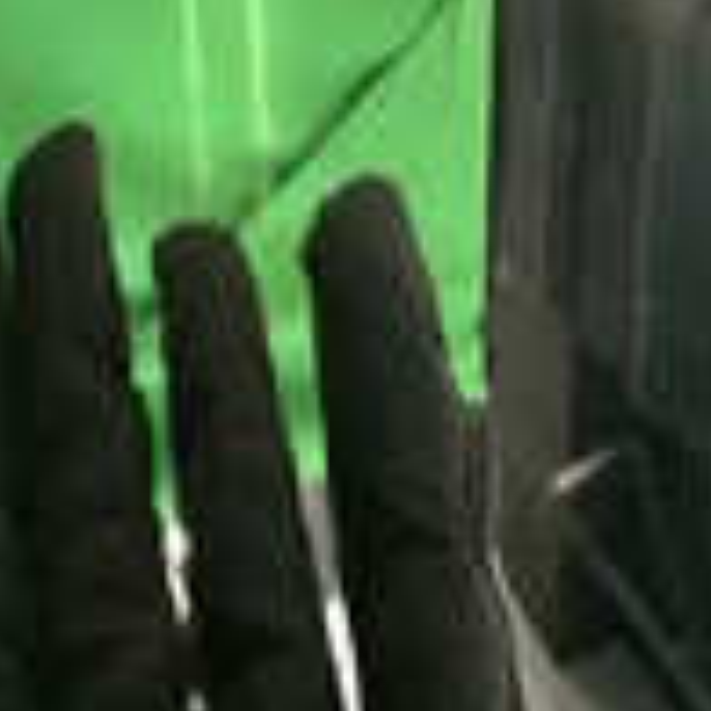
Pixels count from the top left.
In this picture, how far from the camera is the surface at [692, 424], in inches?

79.3 in.

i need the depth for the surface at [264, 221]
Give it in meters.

1.286 m.

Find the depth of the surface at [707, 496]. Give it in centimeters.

203.7 cm.

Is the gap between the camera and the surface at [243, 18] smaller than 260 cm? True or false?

True.

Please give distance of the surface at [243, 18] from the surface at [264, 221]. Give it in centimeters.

17.6 cm.

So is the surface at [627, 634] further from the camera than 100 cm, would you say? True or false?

True.

